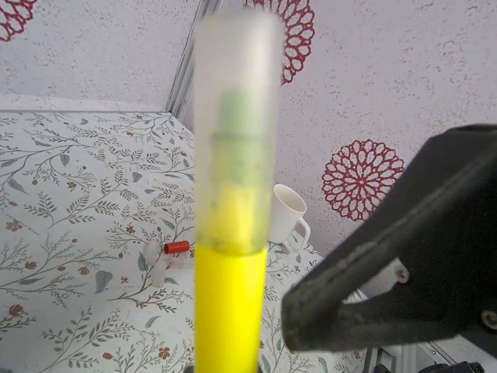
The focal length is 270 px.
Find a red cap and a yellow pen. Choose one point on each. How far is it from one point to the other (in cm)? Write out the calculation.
Red cap: at (176, 247), depth: about 42.2 cm
Yellow pen: at (237, 50), depth: about 4.2 cm
Offset across the image: about 9.7 cm
Depth offset = 42.2 - 4.2 = 38.0 cm
Straight-line distance = sqrt(offset across the image^2 + depth offset^2) = sqrt(9.7^2 + 38.0^2) = 39.2 cm
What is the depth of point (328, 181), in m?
0.645
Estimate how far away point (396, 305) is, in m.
0.095
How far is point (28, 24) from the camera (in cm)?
45.0
